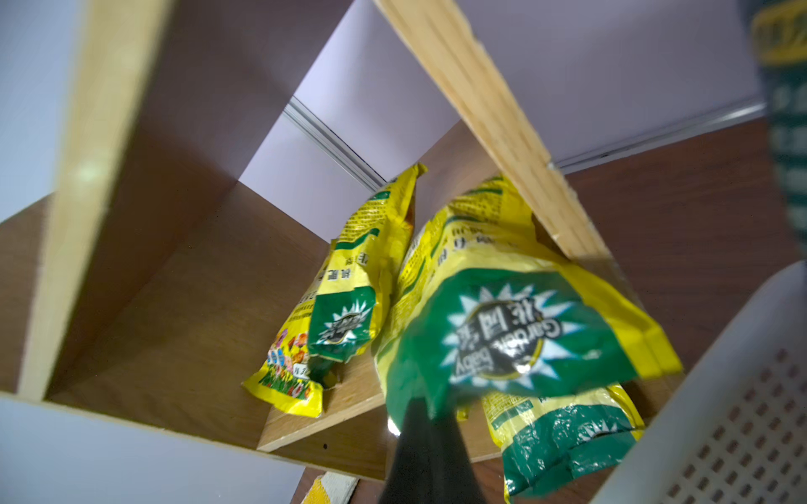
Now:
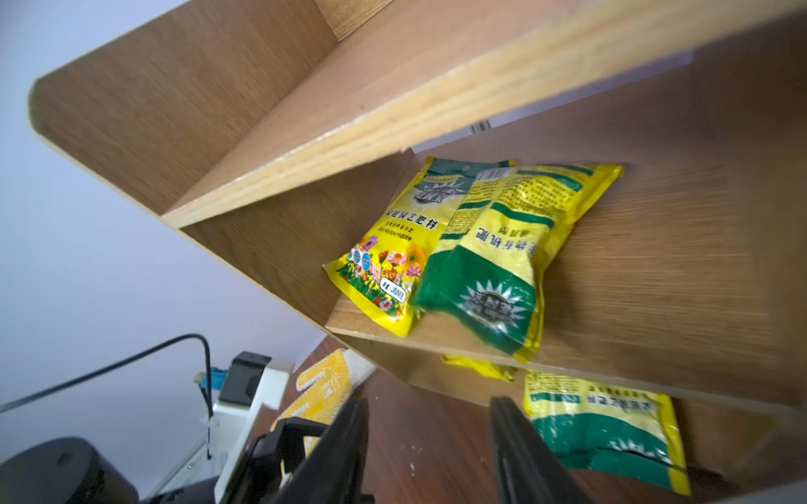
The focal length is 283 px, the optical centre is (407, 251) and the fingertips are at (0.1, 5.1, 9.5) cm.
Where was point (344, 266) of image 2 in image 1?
[267, 374]
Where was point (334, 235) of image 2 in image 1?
[251, 346]
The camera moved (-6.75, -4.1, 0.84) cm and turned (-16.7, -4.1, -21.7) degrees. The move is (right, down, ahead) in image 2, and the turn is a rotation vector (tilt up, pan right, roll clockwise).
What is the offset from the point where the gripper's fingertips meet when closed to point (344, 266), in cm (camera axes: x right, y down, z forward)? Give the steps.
In image 1: (267, 374)
Lens distortion: small
Corrected for the turn = (267, 374) rotated by (16.7, 4.1, 21.7) degrees = (280, 234)
Disparity in x = 280 - 344 = -64 px
Pixels from centre = 280 - 407 = -127 px
Depth = (focal length × move right - pixels from centre × move ahead) / disparity = (283 × (-6.75) - (-127) × 0.84) / (-64) = (-1910.25 - (-106.68)) / (-64) = -1803.57 / (-64) = 28.2 cm
Right of the camera = (x - centre x) × depth / focal length = (344 - 407) × 28.2 / 283 = -6.3 cm
Down from the camera = (y - centre y) × depth / focal length = (266 - 251) × 28.2 / 283 = 1.5 cm
Offset = (right, down, depth) - fingertips = (-6.3, 1.5, 28.2) - (0.1, 5.1, 9.5) = (-6.4, -3.6, 18.7) cm
Would the fingertips close on that exact spot? no
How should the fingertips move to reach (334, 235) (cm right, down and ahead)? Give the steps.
In image 1: (251, 346)
Lens distortion: small
Corrected for the turn = (251, 346) rotated by (16.7, 4.1, 21.7) degrees = (272, 204)
Disparity in x = 272 - 334 = -62 px
Pixels from centre = 272 - 407 = -135 px
Depth = (focal length × move right - pixels from centre × move ahead) / disparity = (283 × (-6.75) - (-135) × 0.84) / (-62) = (-1910.25 - (-113.4)) / (-62) = -1796.85 / (-62) = 29.0 cm
Right of the camera = (x - centre x) × depth / focal length = (334 - 407) × 29.0 / 283 = -7.5 cm
Down from the camera = (y - centre y) × depth / focal length = (235 - 251) × 29.0 / 283 = -1.6 cm
Offset = (right, down, depth) - fingertips = (-7.5, -1.6, 29.0) - (0.1, 5.1, 9.5) = (-7.6, -6.7, 19.5) cm
Would the fingertips close on that exact spot? no
